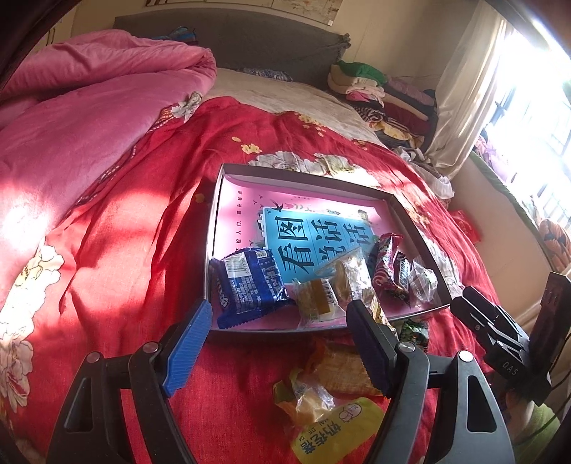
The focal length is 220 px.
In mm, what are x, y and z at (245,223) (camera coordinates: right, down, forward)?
(-42, -25, 260)

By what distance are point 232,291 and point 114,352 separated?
12.1 cm

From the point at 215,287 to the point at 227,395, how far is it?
3.87 inches

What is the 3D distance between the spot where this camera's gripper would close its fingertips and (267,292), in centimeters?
5.3

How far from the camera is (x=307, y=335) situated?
169 millimetres

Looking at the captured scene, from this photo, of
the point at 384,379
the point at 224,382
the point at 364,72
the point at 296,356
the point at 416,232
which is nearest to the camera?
the point at 384,379

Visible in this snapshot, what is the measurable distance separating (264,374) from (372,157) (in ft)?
1.993

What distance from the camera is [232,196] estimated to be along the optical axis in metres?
0.280

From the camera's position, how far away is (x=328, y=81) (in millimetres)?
1518

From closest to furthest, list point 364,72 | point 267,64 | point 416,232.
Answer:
point 416,232 < point 364,72 < point 267,64

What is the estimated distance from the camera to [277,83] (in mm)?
1133

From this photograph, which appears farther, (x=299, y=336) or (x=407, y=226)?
(x=407, y=226)

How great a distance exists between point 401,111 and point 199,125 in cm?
168.4

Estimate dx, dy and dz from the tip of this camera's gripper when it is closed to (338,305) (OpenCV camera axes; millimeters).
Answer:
(49, 17, 48)

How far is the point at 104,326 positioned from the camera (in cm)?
13.4

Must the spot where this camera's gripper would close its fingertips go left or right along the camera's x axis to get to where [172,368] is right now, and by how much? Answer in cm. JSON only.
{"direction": "left", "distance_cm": 3.9}

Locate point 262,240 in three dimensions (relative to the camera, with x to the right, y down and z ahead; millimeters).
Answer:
(-21, -5, 251)

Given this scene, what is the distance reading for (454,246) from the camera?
375 millimetres

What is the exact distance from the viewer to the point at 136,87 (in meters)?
0.336

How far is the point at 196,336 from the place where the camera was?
0.293 feet

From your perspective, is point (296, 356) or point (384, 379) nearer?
point (384, 379)

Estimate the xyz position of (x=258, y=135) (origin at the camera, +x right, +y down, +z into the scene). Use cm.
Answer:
(-4.8, -23.6, 43.5)

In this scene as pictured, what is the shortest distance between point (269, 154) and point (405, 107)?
5.467ft

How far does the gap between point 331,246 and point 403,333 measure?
0.449ft

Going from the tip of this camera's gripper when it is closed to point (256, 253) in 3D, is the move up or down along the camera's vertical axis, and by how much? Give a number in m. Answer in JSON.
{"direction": "up", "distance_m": 0.026}

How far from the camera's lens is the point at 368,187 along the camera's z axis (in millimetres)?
345

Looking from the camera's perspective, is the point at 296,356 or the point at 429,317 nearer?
the point at 296,356
